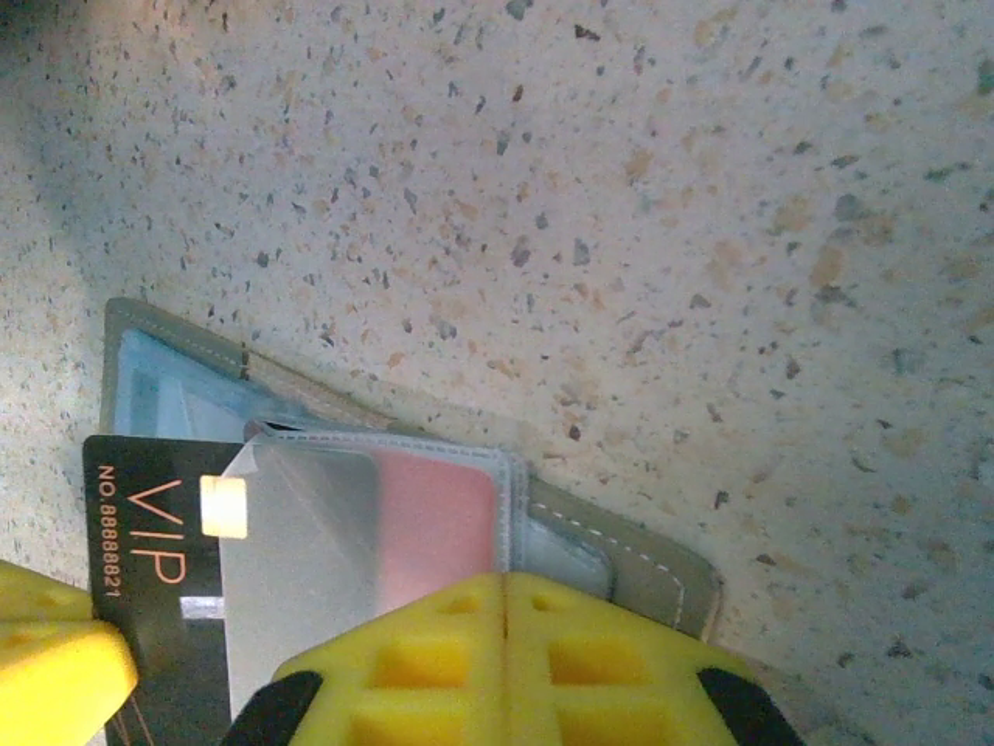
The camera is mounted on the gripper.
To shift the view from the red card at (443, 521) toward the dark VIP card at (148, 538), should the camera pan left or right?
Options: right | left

left

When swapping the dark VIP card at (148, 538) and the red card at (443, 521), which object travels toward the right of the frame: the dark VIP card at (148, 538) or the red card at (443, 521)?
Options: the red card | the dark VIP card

the dark VIP card

